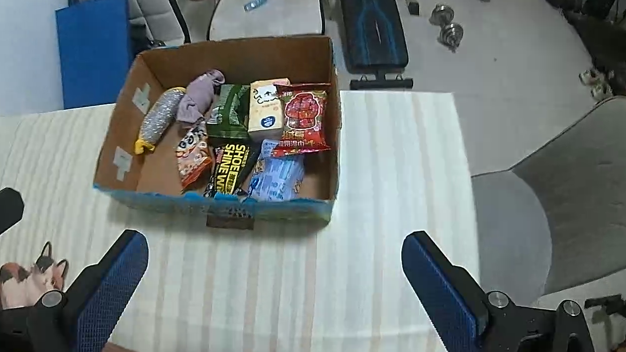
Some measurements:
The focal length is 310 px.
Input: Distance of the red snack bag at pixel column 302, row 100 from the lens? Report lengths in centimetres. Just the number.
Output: 41.0
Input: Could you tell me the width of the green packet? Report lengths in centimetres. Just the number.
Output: 5.6
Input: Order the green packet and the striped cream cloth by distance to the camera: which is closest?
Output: striped cream cloth
